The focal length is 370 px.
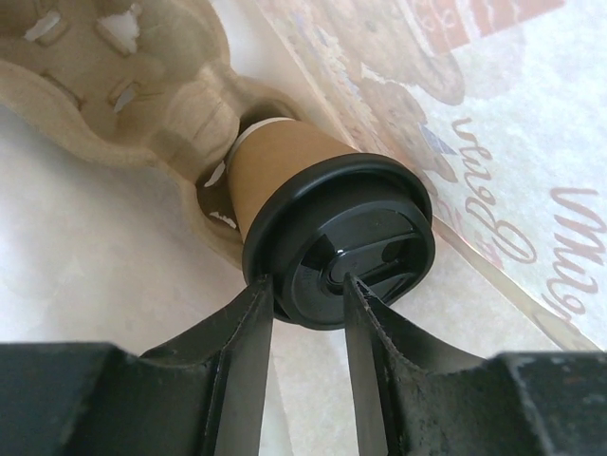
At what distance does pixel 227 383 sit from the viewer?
0.068m

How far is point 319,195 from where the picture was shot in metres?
0.148

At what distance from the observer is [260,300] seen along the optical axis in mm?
113

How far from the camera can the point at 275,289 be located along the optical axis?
0.151m

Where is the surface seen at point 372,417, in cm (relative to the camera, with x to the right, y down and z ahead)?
(1.4, 4.1, 8.3)

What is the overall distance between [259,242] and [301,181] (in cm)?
2.9

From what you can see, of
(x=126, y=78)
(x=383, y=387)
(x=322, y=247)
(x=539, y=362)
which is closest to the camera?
(x=539, y=362)

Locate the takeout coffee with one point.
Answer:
[289,166]

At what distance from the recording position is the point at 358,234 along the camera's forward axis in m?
0.151

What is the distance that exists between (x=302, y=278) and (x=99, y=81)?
0.532 feet

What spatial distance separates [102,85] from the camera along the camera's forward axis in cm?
20.6

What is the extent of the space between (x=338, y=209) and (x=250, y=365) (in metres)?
0.067

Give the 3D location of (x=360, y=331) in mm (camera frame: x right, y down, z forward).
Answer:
(13, 26, 100)

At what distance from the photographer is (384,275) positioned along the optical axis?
172 mm

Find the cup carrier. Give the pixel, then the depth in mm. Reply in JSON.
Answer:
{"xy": [105, 86], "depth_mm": 207}

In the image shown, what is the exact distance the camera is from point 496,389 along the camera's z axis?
3.5 cm

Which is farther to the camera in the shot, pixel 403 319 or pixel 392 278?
pixel 392 278

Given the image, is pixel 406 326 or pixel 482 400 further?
pixel 406 326

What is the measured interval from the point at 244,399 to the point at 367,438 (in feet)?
0.103
